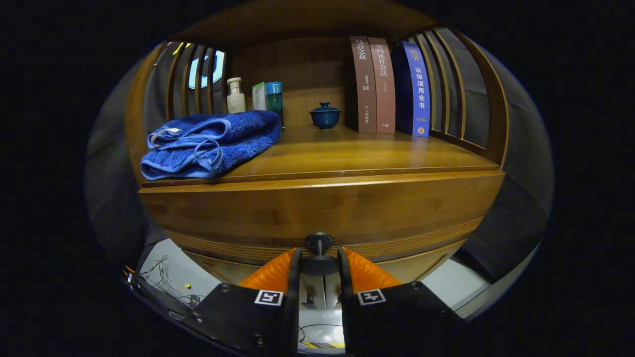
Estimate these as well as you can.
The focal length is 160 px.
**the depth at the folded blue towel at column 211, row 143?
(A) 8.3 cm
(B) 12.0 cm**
(B)

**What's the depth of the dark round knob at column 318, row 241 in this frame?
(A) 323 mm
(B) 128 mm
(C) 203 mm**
(B)

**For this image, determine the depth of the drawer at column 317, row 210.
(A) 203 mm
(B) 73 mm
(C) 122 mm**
(C)

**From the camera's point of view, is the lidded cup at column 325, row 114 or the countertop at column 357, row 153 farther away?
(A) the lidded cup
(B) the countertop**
(A)

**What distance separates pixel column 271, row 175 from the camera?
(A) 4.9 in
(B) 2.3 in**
(A)

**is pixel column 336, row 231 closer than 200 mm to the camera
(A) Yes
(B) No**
(A)

